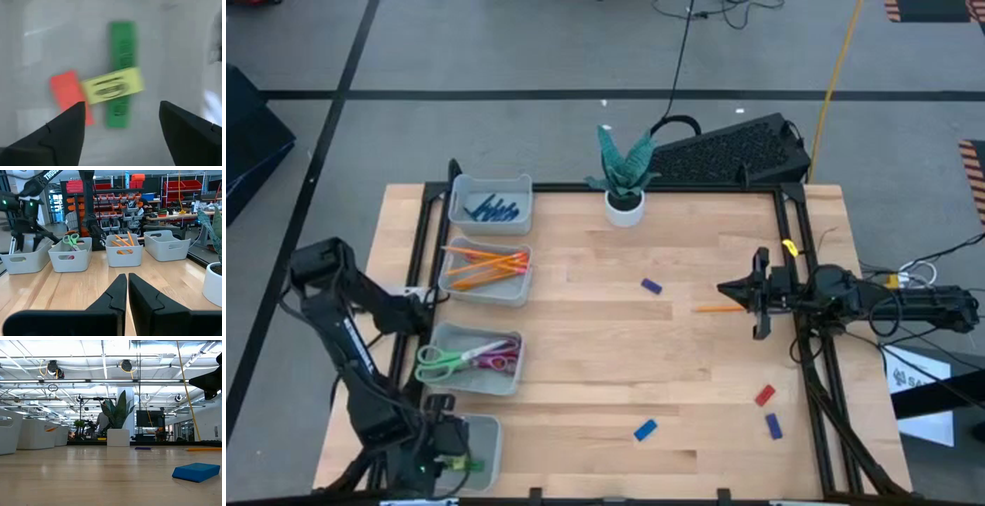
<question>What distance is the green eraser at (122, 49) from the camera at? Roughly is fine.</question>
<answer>~6 inches</answer>
